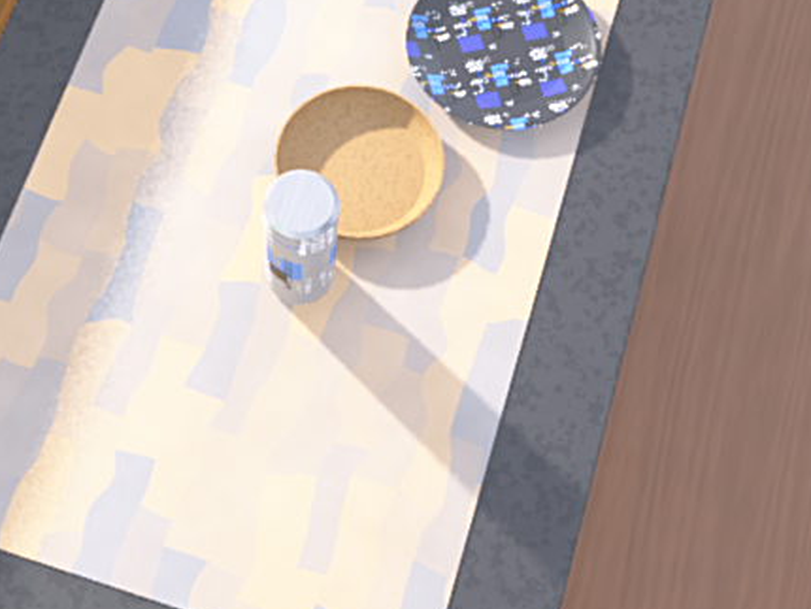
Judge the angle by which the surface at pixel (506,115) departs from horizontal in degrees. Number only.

23

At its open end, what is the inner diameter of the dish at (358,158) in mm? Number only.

129

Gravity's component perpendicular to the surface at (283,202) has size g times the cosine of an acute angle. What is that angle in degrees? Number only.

0

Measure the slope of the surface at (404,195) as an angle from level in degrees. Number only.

0

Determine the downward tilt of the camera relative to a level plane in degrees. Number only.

69

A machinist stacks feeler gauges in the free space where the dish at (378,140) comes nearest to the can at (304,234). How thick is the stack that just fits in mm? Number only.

6

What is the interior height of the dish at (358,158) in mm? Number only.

21

